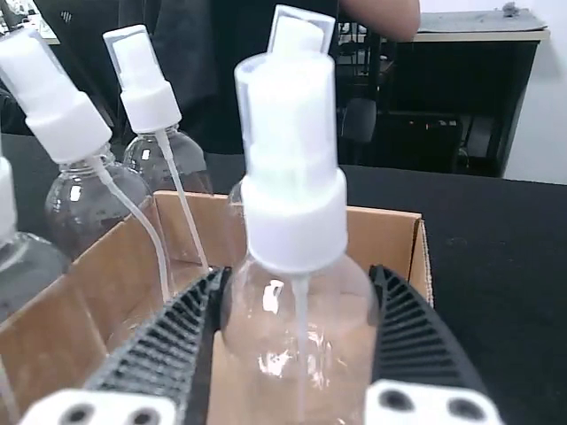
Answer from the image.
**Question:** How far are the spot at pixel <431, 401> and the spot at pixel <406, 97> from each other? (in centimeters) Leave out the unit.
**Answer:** 171.2

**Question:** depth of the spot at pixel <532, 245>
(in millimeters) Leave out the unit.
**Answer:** 242

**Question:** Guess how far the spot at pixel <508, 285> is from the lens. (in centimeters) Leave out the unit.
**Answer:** 21.8

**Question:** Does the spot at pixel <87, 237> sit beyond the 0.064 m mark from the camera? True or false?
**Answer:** True

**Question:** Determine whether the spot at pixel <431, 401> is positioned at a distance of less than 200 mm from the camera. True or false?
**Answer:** True

